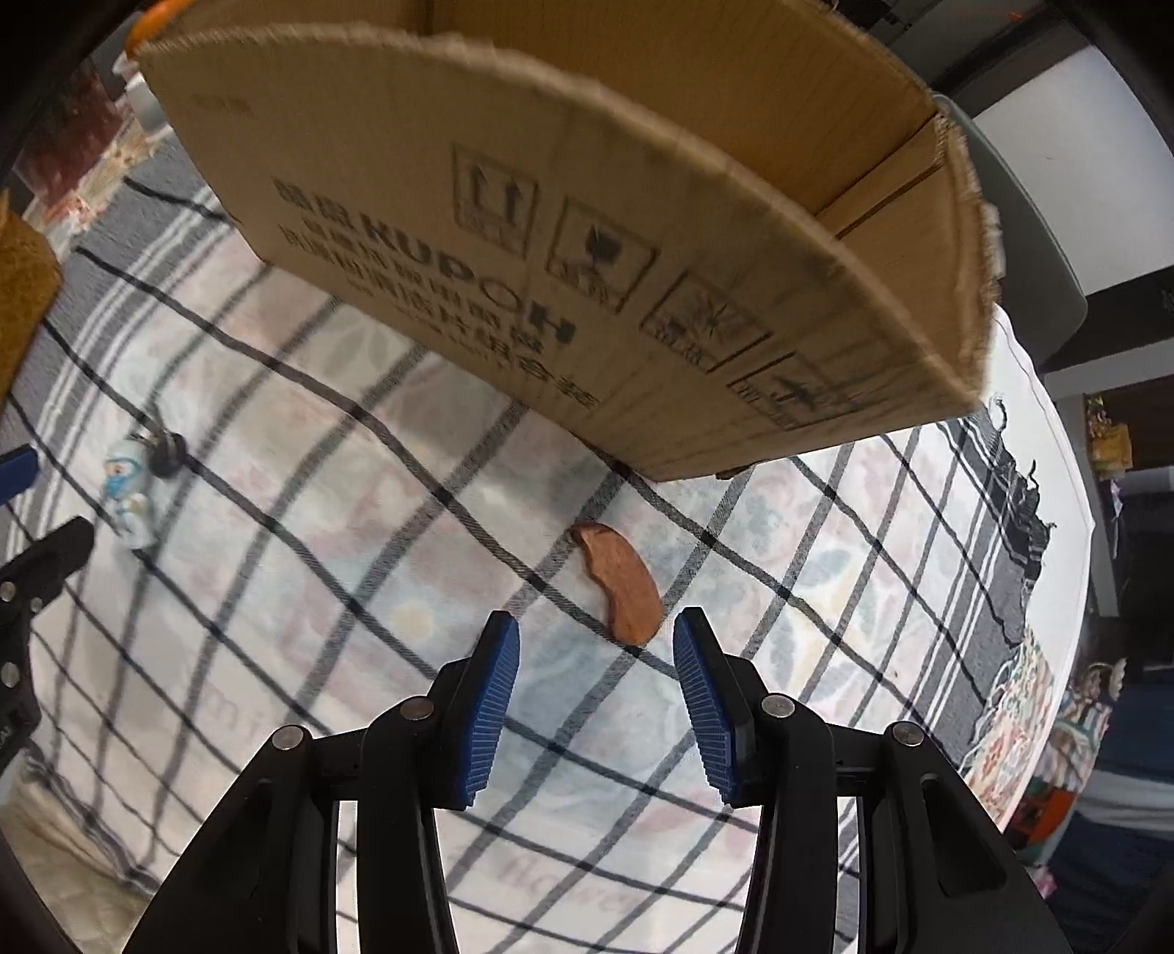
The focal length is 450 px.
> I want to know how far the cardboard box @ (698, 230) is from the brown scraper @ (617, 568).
~14.1 centimetres
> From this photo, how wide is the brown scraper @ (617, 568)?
~2.0 centimetres
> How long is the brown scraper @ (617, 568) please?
~5.2 centimetres
